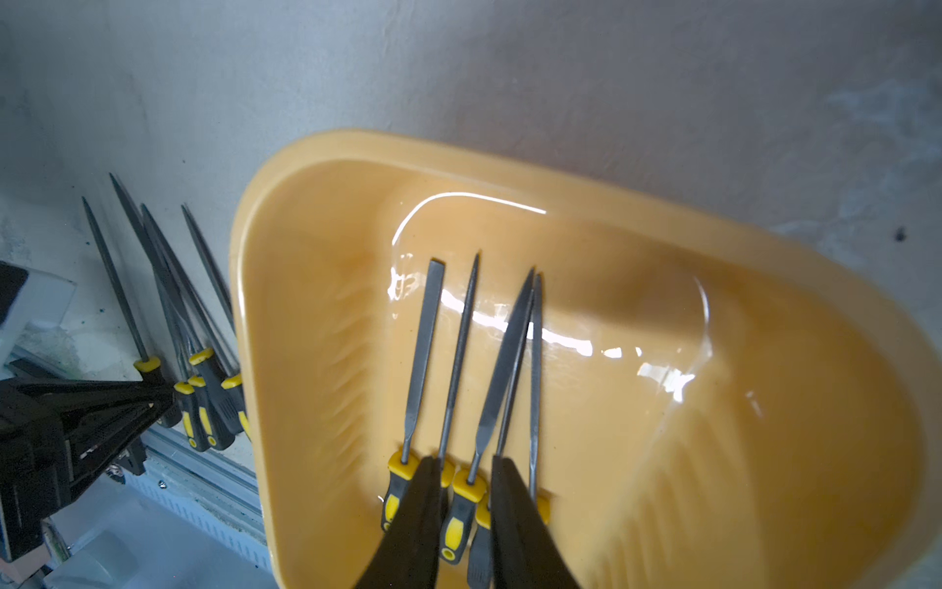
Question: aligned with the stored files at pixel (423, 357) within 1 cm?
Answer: No

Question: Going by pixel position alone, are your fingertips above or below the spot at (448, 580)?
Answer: Above

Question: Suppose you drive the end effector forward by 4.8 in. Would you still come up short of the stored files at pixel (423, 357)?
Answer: No

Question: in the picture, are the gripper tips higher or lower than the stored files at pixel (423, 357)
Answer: Lower

